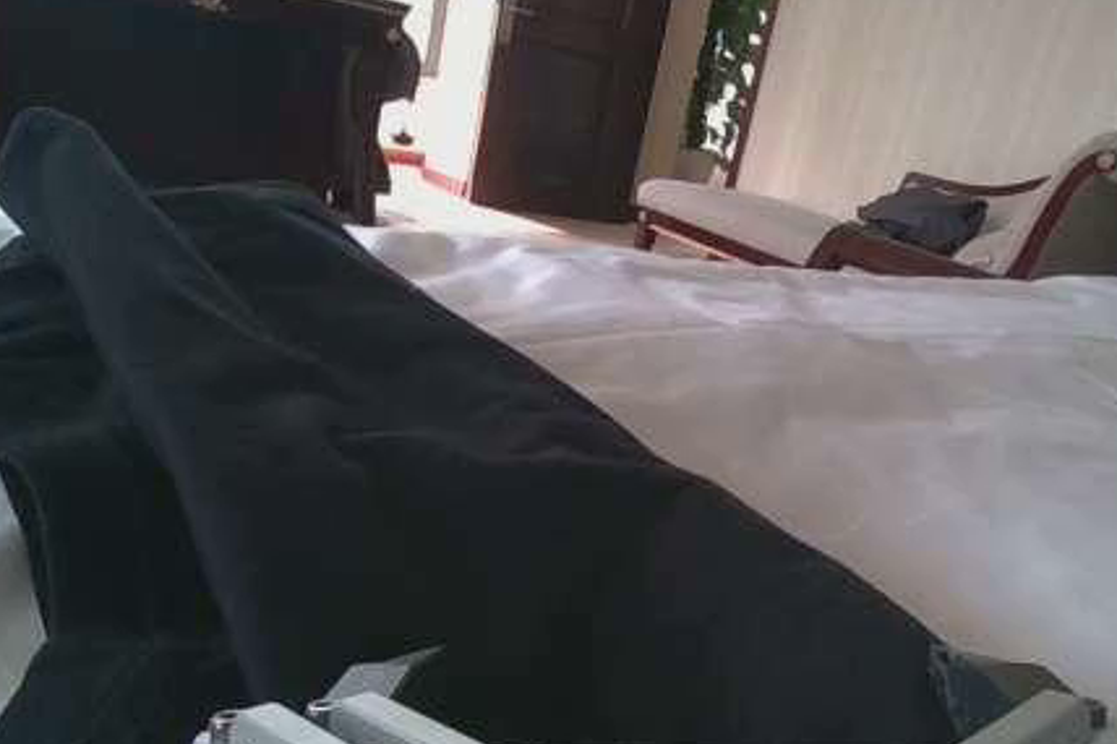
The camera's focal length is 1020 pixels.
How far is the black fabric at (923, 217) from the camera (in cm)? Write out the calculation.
True size ~ 38.4 cm
Opposite edges: (866, 203), (977, 230)
Size in the image = sqrt((977 - 866)**2 + (230 - 203)**2) = 114 px
Depth = focal length * true size / size in the image = 1020 * 38.4 / 114 = 343.6 cm
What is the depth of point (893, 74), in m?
4.053
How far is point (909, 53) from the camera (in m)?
3.985
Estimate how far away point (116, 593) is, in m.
0.232
